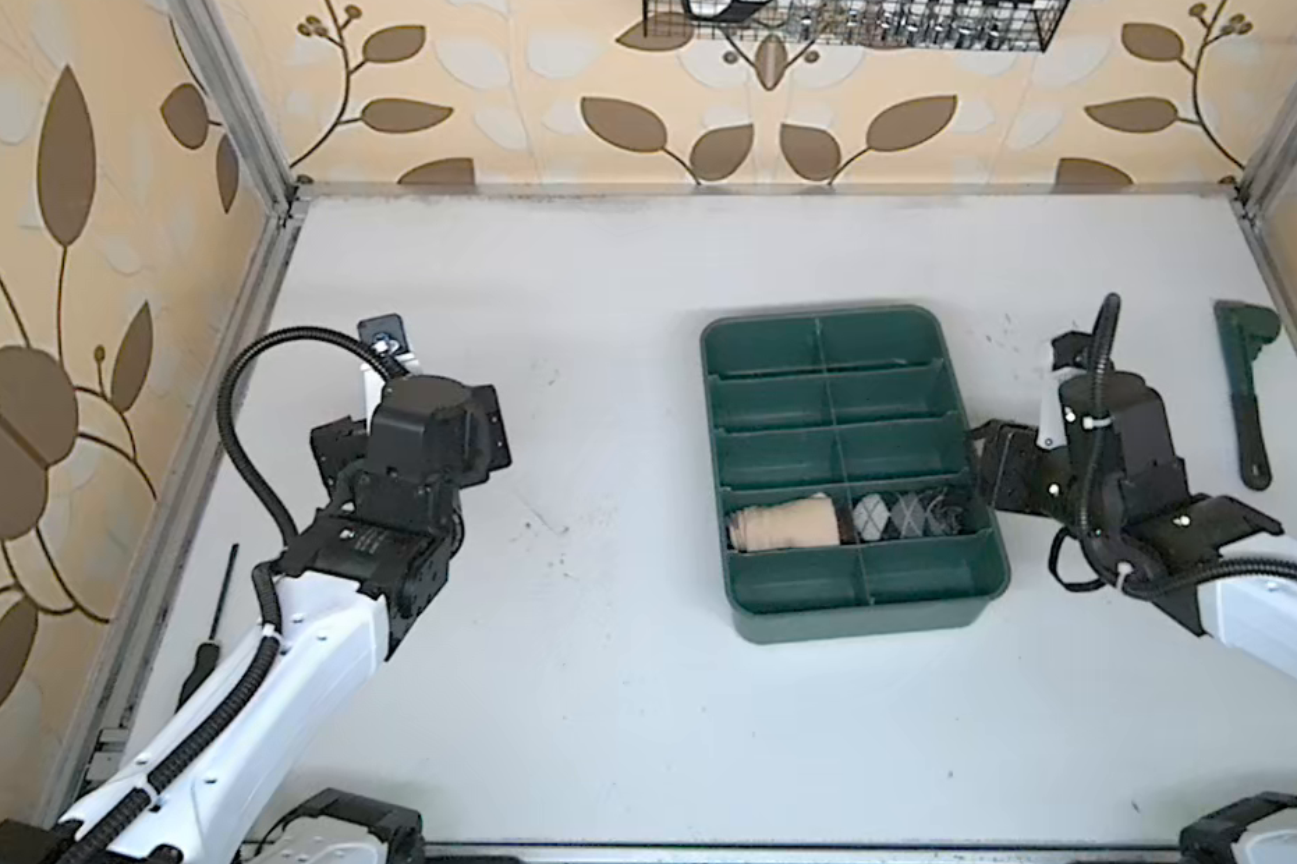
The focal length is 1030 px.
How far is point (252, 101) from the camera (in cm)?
116.9
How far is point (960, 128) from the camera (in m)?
1.18
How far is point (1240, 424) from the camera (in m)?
1.01
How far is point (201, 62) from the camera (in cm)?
109.5
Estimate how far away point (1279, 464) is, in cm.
98.8
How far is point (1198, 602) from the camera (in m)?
0.61
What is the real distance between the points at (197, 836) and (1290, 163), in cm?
124.1
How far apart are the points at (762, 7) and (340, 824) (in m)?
0.69
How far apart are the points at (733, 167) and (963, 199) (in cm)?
27.8
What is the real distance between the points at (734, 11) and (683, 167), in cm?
36.6
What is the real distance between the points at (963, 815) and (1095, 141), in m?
0.75
